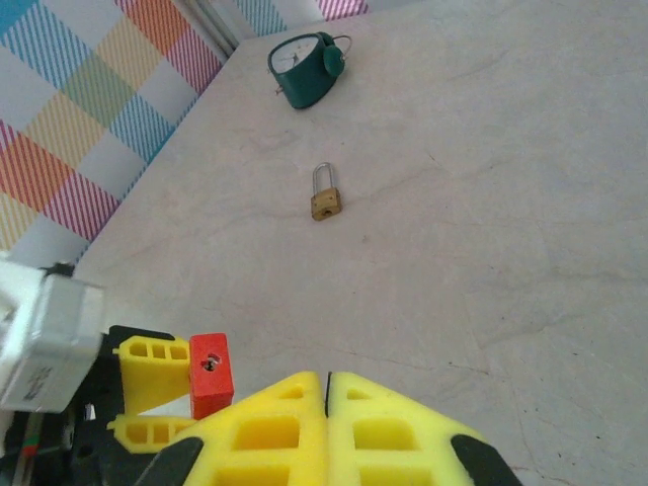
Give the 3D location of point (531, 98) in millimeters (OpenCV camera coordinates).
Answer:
(187, -129, 348)

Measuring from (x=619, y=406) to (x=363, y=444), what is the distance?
0.215 meters

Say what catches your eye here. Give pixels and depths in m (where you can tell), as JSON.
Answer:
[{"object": "red padlock", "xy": [211, 373], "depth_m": 0.209}, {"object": "key", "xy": [326, 385]}]

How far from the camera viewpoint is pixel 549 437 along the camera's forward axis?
22.1 cm

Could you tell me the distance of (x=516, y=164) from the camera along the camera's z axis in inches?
12.66

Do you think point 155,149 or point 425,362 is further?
point 155,149

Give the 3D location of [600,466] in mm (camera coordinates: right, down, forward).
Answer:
(146, 115, 205)

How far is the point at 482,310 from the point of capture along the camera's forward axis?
0.276 metres

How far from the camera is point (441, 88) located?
0.413m

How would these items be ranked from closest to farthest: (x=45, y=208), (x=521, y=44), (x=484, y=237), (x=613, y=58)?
(x=484, y=237) < (x=613, y=58) < (x=521, y=44) < (x=45, y=208)

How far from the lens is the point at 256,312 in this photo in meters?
0.383

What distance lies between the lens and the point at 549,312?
0.254 meters

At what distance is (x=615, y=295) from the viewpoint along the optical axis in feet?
0.787

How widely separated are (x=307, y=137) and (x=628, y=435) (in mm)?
408

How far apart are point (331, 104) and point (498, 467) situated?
492 millimetres

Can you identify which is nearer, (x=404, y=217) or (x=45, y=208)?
(x=404, y=217)

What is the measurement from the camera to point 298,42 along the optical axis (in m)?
0.521

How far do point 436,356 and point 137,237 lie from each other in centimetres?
47.0
